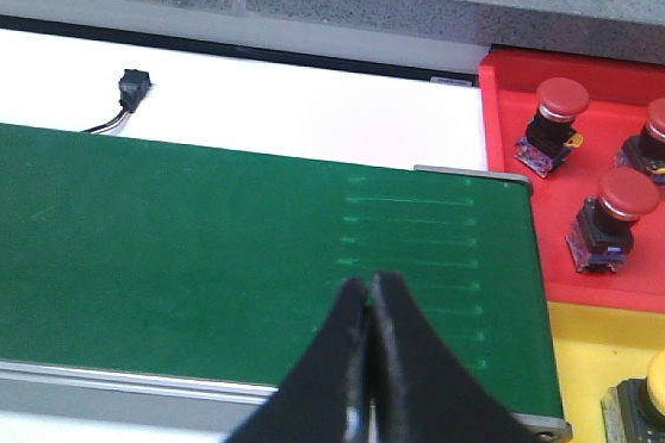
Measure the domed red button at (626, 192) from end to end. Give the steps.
Actual size ≈ 3.4 cm
Opposite edges: (607, 173), (647, 212)
Apparent size = √((647 − 607)² + (212 − 173)²) = 56 px
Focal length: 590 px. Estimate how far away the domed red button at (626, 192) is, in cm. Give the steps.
Distance from the camera = focal length × actual size ÷ apparent size = 590 × 3.4 ÷ 56 = 35.8 cm
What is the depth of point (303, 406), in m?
0.070
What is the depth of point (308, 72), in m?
0.545
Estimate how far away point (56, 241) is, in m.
0.322
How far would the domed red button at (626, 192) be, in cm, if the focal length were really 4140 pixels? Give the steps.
Distance from the camera = focal length × actual size ÷ apparent size = 4140 × 3.4 ÷ 56 = 251.4 cm
